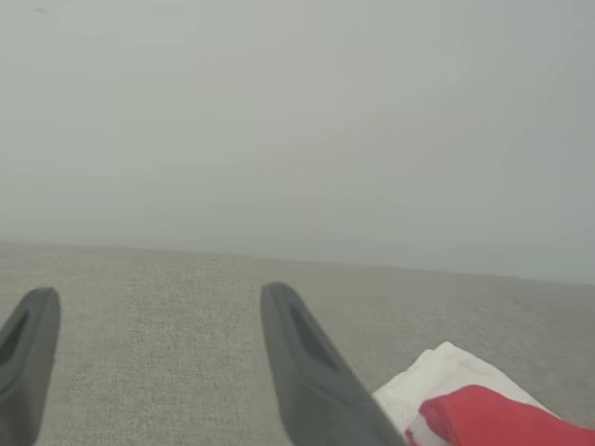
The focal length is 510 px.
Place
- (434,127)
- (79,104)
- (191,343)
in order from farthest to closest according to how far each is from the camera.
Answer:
(434,127)
(79,104)
(191,343)

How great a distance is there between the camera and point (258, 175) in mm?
592

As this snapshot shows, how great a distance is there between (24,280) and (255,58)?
326 mm

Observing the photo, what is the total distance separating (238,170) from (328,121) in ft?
0.36

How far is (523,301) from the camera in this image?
1.531ft

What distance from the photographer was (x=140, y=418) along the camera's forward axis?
9.45 inches

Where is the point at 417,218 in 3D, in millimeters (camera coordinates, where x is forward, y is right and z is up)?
(671, 142, 4)

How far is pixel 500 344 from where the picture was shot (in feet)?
1.27

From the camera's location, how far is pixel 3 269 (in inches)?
13.38

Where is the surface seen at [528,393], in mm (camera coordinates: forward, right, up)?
(338, 139, -105)

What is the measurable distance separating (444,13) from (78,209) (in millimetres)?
436

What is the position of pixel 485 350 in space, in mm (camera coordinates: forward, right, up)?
(372, 124, -87)

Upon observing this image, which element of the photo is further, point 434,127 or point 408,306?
point 434,127

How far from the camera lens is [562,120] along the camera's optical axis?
66.2cm

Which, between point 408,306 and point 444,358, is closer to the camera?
point 444,358

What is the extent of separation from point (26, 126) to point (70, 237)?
0.14m

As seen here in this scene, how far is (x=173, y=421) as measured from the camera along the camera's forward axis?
0.24 metres

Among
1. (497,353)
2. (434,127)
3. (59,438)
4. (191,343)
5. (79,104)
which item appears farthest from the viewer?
(434,127)

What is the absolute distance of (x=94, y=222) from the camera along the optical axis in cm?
56.2

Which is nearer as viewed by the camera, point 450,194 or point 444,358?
point 444,358

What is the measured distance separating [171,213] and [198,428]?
1.218ft

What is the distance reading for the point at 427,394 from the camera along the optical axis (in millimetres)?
305

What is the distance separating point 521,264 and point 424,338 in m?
0.43
